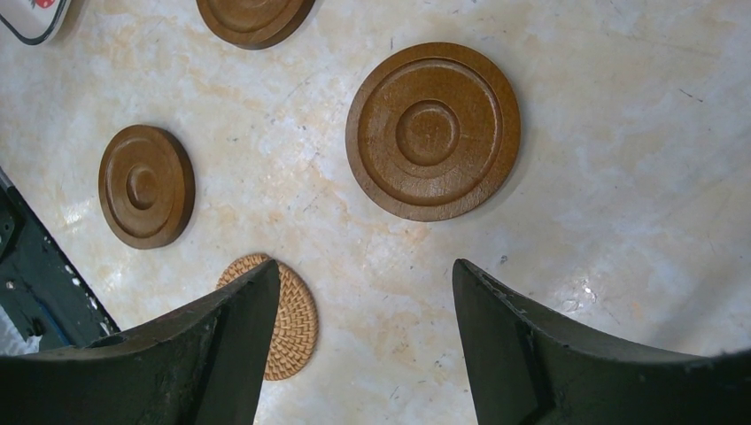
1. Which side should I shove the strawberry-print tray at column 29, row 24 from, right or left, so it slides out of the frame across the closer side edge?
right
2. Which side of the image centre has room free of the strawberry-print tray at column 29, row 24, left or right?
right
